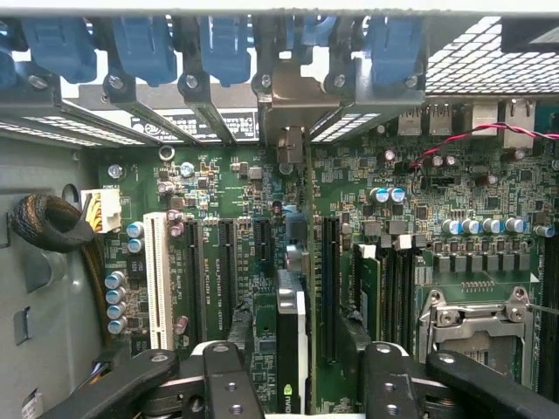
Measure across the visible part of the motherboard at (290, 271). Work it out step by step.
Actual size ≈ 27.1 cm
Endpoints: (107, 287), (543, 251)
Size in the image = sqrt((543 - 107)^2 + (287 - 251)^2) = 437 px
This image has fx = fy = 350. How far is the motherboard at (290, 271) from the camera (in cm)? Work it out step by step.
Distance from the camera = focal length * actual size / size in the image = 350 * 27.1 / 437 = 21.7 cm
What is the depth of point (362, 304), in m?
0.202
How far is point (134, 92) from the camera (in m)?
0.094
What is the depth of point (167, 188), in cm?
19.5
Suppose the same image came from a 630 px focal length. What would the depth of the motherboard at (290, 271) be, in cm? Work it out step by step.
Distance from the camera = focal length * actual size / size in the image = 630 * 27.1 / 437 = 39.1 cm
